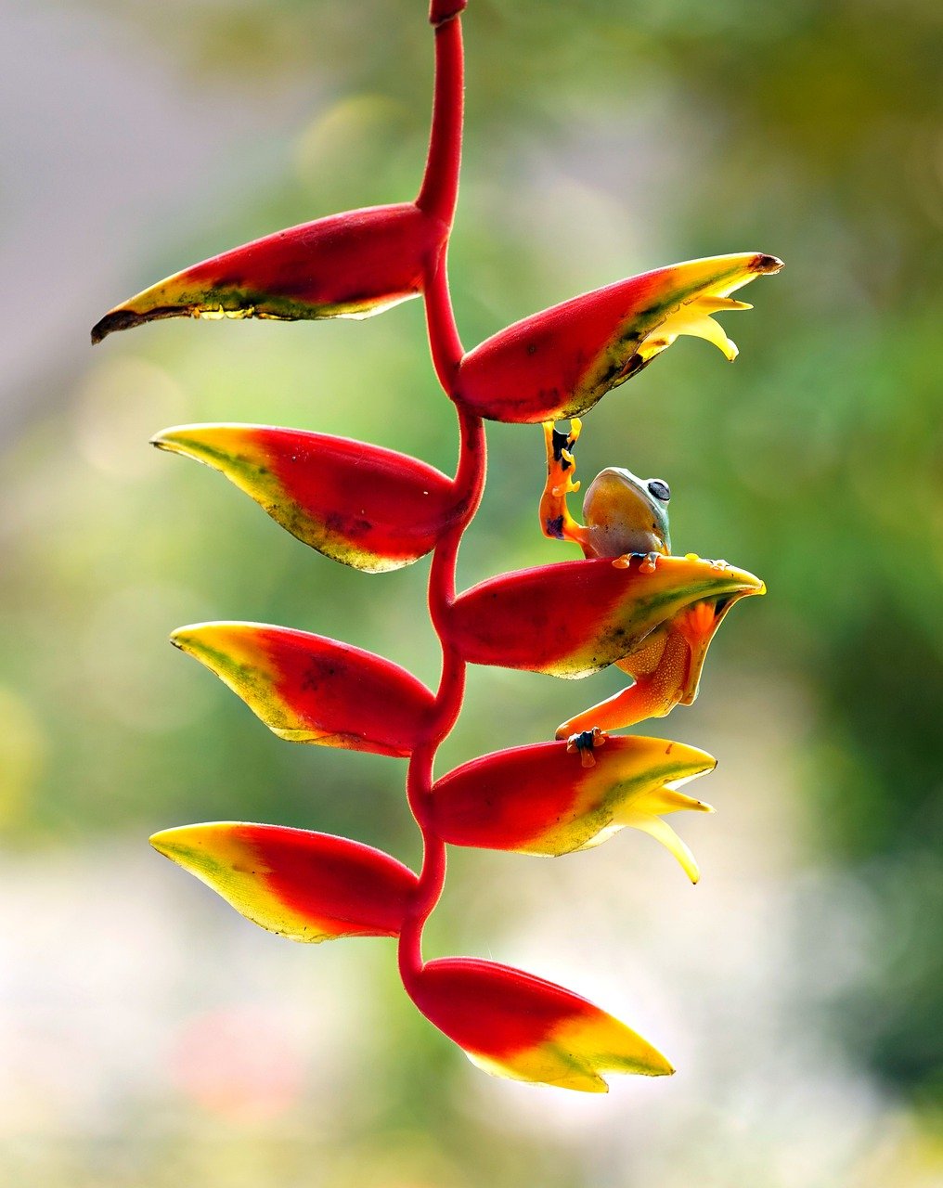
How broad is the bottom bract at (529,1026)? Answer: 0.9 inches.
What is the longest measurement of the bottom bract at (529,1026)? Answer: 2.3 inches.
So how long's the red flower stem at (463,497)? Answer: 8.3 inches.
